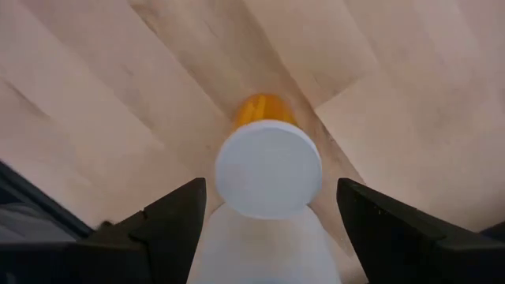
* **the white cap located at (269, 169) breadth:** 3.9 cm
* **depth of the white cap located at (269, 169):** 9.3 cm
